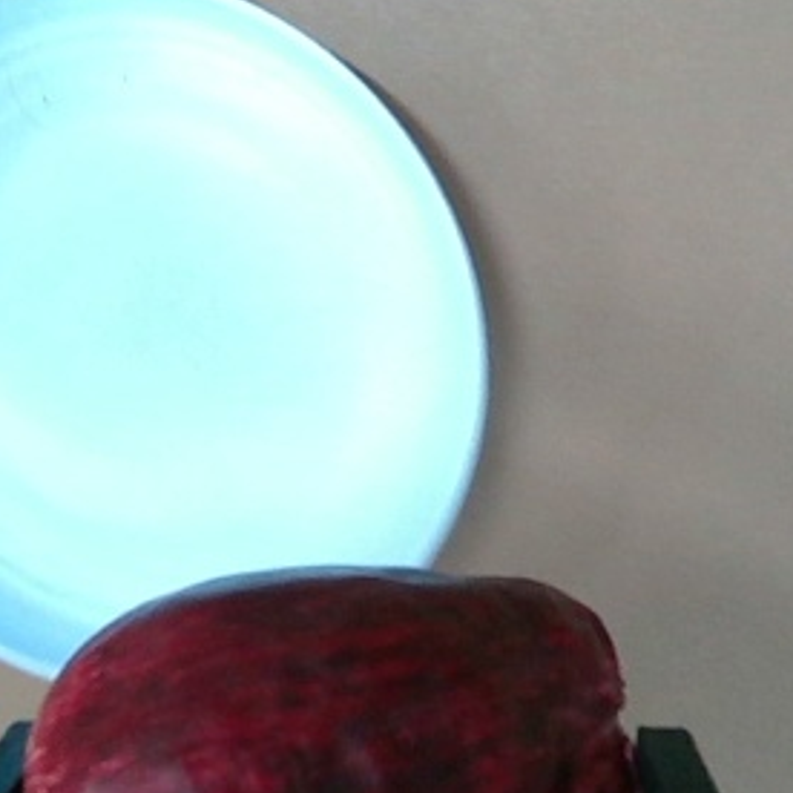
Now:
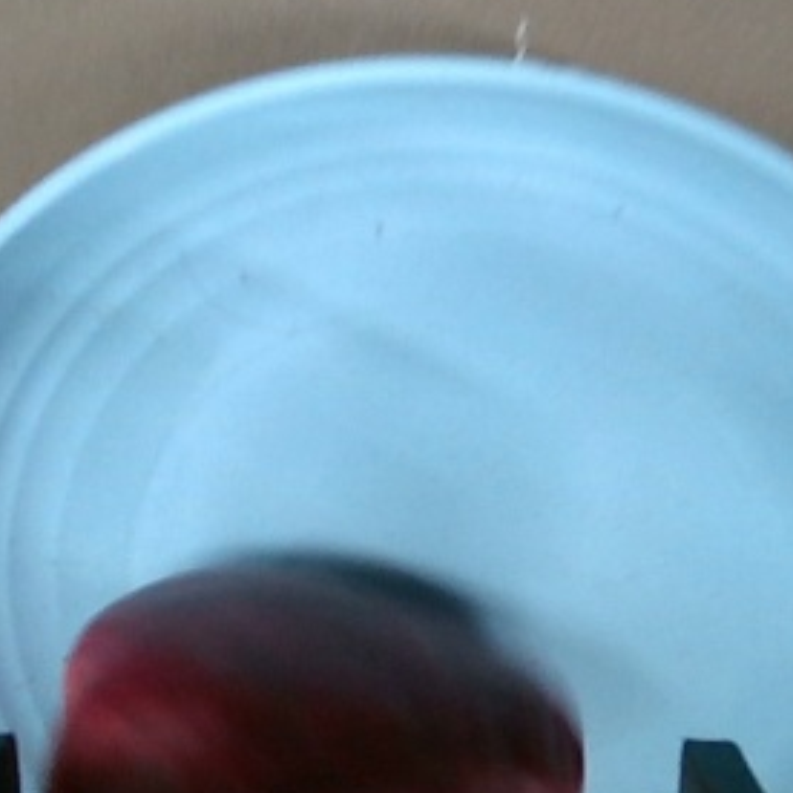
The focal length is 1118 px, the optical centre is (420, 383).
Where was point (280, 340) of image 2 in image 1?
[63, 141]
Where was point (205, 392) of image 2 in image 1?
[16, 169]
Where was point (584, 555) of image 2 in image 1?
[233, 299]
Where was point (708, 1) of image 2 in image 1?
out of view
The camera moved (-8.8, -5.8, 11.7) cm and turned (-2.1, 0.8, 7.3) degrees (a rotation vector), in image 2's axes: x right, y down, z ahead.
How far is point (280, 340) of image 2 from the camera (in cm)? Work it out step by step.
Match in image 1: (63, 141)
Lens distortion: small
With the camera's turn undone = (63, 141) rotated by (2.1, -0.8, -7.3) degrees = (12, 146)
Parallax in x = 12 − 280 = -268 px
Pixels from centre = 12 − 420 = -408 px
Depth = (focal length × move right − pixels from centre × move ahead) ÷ parallax = (1118 × (-8.8) − (-408) × 11.7) ÷ (-268) = (-9838.4 − (-4773.6)) ÷ (-268) = -5064.8 ÷ (-268) = 18.9 cm
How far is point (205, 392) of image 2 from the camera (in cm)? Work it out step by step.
Match in image 1: (16, 169)
Lens distortion: small
With the camera's turn undone = (16, 169) rotated by (2.1, -0.8, -7.3) degrees = (-31, 180)
Parallax in x = -31 − 205 = -236 px
Pixels from centre = -31 − 420 = -451 px
Depth = (focal length × move right − pixels from centre × move ahead) ÷ parallax = (1118 × (-8.8) − (-451) × 11.7) ÷ (-236) = (-9838.4 − (-5276.7)) ÷ (-236) = -4561.7 ÷ (-236) = 19.3 cm
